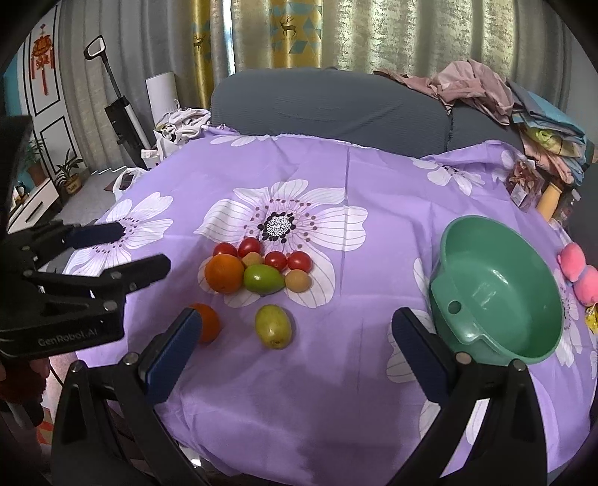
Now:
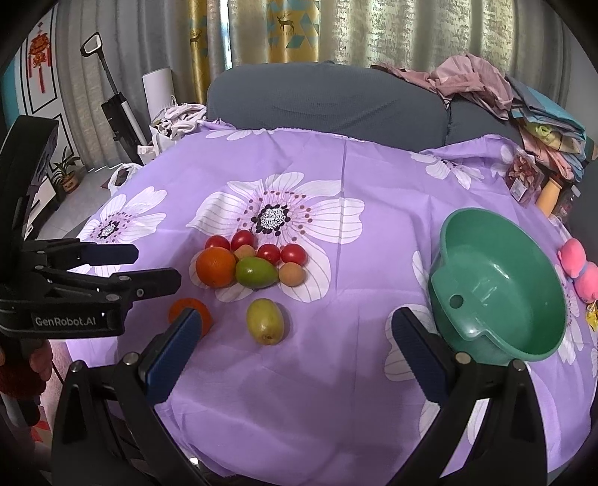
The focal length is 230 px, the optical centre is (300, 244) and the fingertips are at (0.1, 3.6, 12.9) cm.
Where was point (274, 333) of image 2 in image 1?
[281, 338]
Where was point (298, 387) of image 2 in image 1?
[305, 388]
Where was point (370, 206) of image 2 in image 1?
[373, 214]
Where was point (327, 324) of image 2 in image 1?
[332, 329]
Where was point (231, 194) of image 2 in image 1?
[237, 202]
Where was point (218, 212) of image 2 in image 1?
[225, 220]
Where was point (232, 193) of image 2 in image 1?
[238, 200]
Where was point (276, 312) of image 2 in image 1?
[284, 317]
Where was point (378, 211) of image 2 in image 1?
[381, 218]
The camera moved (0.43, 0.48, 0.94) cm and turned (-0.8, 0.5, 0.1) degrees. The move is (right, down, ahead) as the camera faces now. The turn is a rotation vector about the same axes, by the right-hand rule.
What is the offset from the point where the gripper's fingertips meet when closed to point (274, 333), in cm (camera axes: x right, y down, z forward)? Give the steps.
Match in image 1: (281, 338)
Lens distortion: small
Corrected for the turn = (281, 338) rotated by (0.8, -0.5, -0.1) degrees = (279, 334)
Parallax in x = 279 - 274 = 5 px, too small to triangulate
Depth ≈ 18.6 cm
Right of the camera ≈ -2.2 cm
Down from the camera ≈ 7.6 cm
Offset = (right, down, depth) - fingertips = (-2.2, 7.6, 18.6) - (0.1, 3.6, 12.9) = (-2.3, 4.0, 5.7) cm
Would closing now pinch that exact spot? no
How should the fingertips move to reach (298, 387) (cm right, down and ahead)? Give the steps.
Match in image 1: (305, 388)
Lens distortion: too large to triangulate
Depth ≈ 16.0 cm
Right of the camera ≈ -0.1 cm
Down from the camera ≈ 11.6 cm
Offset = (right, down, depth) - fingertips = (-0.1, 11.6, 16.0) - (0.1, 3.6, 12.9) = (-0.2, 8.0, 3.1) cm
Would closing now pinch that exact spot? no
